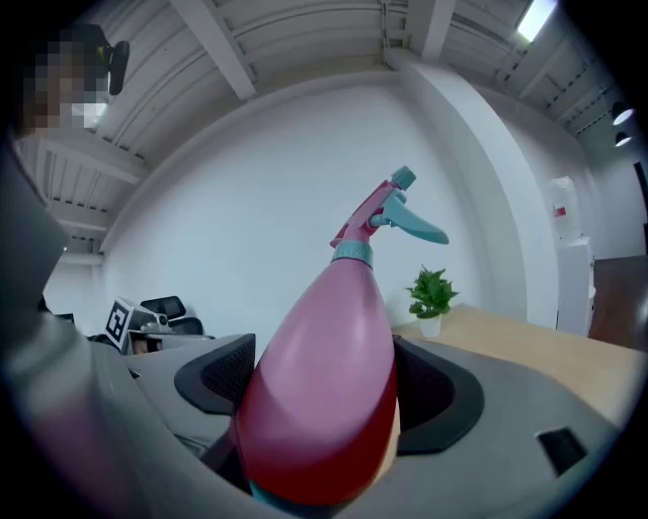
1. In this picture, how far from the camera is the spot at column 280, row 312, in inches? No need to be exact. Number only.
50
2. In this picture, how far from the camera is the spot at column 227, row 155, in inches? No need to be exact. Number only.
54
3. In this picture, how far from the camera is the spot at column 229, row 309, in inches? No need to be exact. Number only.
52
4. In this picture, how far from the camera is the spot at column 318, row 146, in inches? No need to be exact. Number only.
49
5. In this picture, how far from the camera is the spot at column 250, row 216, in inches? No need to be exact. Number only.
52
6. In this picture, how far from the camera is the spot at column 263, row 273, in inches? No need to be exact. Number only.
51
